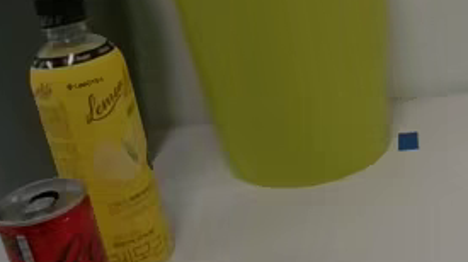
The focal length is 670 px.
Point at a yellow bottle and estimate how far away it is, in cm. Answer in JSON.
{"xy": [99, 153], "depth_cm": 44.4}
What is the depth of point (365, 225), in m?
0.50
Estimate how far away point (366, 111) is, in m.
0.57
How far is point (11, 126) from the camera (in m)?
0.56
